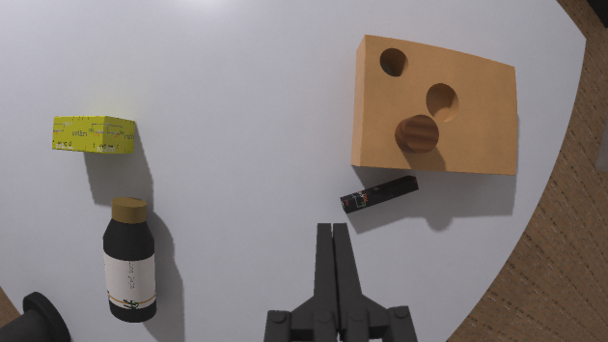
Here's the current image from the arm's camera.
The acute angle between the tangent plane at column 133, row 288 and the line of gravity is 49°.
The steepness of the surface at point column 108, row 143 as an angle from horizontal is 89°.
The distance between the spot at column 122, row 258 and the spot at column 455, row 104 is 27.3 cm.
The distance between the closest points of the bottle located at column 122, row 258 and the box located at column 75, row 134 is 3.6 cm.
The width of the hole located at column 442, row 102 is 2.8 cm.
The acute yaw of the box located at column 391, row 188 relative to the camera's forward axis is 74°.
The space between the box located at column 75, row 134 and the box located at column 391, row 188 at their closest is 17.9 cm.
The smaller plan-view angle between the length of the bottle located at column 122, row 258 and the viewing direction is 9°.
